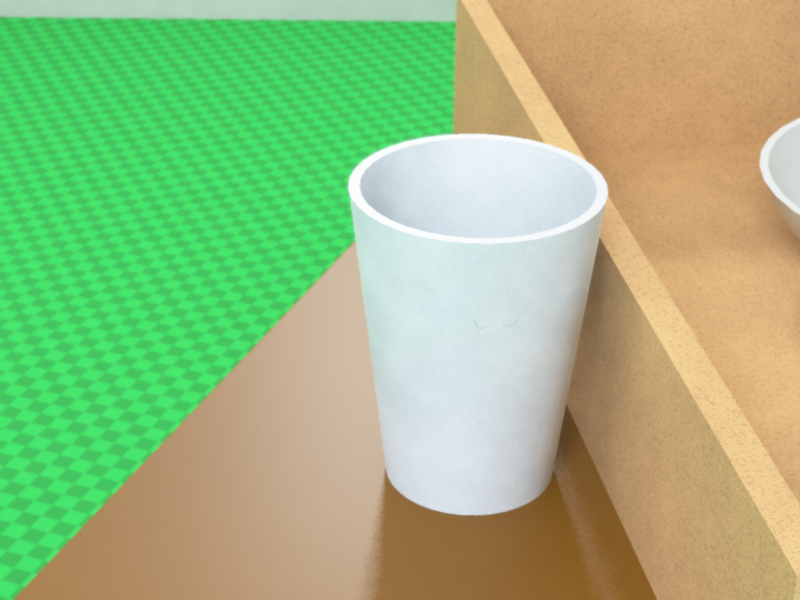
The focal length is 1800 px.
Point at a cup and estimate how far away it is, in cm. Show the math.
Pixel: (474, 310)
Edges: (416, 502), (488, 135)
Size in the image = √((488 − 416)² + (502 − 135)²) = 374 px
True size ≈ 11.5 cm
Depth = focal length × true size ÷ size in the image = 1800 × 11.5 ÷ 374 = 55.3 cm
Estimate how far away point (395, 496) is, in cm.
55.6
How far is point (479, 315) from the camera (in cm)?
50.5
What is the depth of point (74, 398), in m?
1.970
